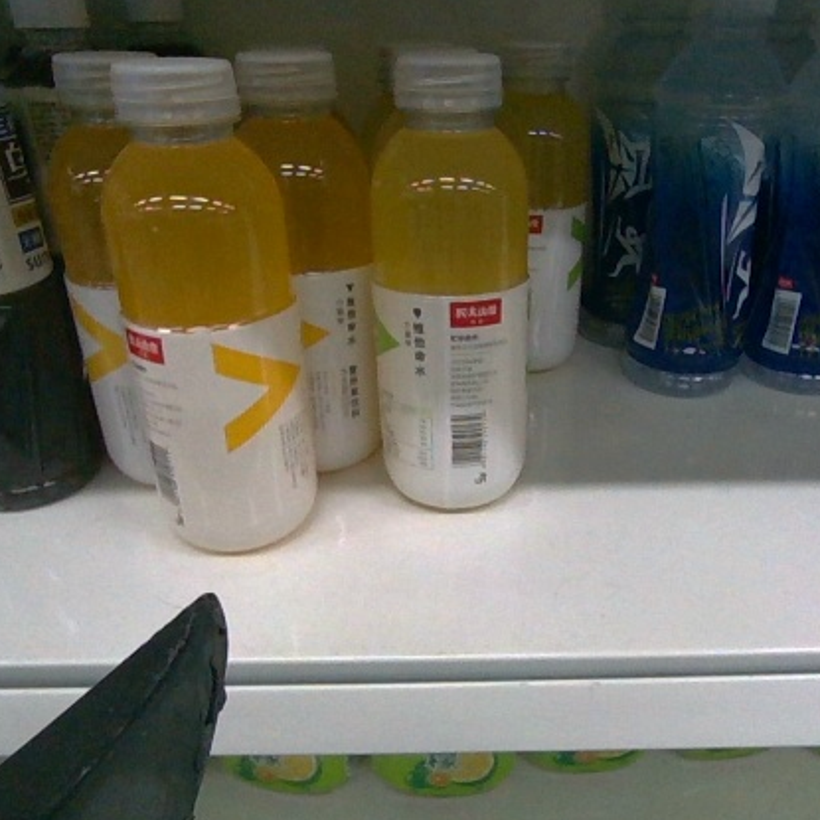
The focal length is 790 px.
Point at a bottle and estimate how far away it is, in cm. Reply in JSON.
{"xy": [451, 190], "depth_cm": 29.4}
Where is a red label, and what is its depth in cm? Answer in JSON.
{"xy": [469, 311], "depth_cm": 30.7}
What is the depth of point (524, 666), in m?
0.283
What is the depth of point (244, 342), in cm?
28.4
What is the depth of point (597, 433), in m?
0.422
